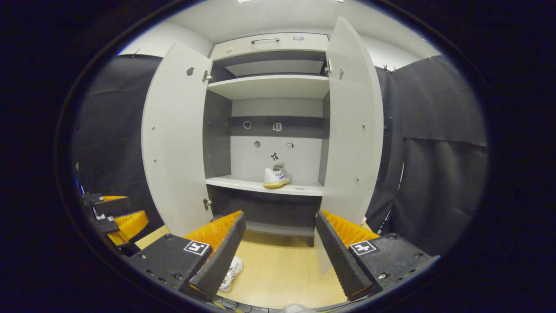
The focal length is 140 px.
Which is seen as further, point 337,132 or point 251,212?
point 251,212

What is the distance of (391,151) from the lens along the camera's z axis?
32.89 inches

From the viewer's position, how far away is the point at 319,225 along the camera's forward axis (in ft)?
0.428

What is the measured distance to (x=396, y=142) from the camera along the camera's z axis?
812 millimetres

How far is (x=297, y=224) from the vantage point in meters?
0.537

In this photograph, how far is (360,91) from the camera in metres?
0.188

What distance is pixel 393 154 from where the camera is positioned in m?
0.832

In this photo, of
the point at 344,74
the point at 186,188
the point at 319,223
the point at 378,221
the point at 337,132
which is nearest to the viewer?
the point at 319,223

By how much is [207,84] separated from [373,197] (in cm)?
137.3

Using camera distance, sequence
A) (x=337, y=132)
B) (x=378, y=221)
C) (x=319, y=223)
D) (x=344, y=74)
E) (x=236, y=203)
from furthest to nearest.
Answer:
1. (x=378, y=221)
2. (x=236, y=203)
3. (x=337, y=132)
4. (x=344, y=74)
5. (x=319, y=223)

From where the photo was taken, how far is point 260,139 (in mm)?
722

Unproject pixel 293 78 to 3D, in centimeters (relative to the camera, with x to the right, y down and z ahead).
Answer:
(5.0, -32.4, 40.4)

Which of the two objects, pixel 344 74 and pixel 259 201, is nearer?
pixel 344 74

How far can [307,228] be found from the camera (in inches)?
20.04

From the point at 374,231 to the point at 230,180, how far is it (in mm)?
1436

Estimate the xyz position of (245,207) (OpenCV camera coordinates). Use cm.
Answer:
(-17.8, 27.6, 66.7)

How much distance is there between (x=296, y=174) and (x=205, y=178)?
45.2 cm

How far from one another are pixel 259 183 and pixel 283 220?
224mm

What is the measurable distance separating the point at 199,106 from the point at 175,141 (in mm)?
187

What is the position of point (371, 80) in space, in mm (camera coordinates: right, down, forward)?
(139, -136, 141)

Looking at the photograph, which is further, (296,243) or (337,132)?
(296,243)

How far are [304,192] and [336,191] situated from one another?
0.510ft

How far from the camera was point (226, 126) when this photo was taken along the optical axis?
0.681m
